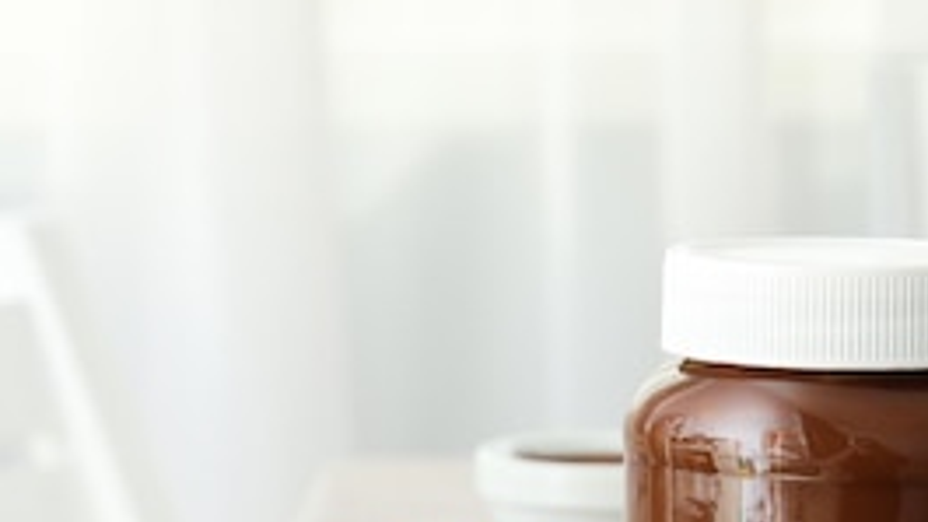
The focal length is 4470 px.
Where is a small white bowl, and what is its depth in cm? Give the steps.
Pixel: (555, 485)
Opposite edges: (474, 474), (621, 495)
Apparent size = sqrt((621 - 474)**2 + (495 - 474)**2) = 148 px
Actual size ~ 4.3 cm
Depth = focal length * actual size / apparent size = 4470 * 4.3 / 148 = 129.9 cm
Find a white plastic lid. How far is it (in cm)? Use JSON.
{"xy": [845, 303], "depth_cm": 97.2}
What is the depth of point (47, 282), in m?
1.521
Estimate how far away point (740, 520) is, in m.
0.978
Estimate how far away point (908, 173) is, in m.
1.296
